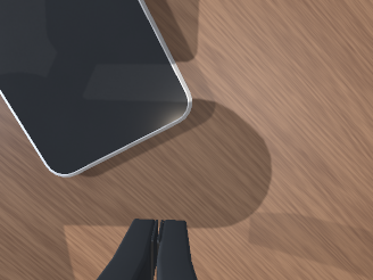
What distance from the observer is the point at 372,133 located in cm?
14.0

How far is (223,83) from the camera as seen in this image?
0.439ft

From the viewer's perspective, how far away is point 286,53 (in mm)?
131

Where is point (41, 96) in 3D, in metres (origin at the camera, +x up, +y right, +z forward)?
(0.019, -0.064, 0.127)

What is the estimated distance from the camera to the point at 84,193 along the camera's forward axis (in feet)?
0.48

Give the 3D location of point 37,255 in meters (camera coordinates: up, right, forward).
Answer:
(-0.060, -0.078, 0.154)

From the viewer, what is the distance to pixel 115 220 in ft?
0.49

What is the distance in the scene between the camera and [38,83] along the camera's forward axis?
0.412 ft

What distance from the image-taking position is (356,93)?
0.444 ft

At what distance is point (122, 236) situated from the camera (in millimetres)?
152

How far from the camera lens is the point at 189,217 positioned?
0.15 m

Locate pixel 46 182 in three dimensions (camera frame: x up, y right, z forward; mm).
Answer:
(-21, -70, 145)
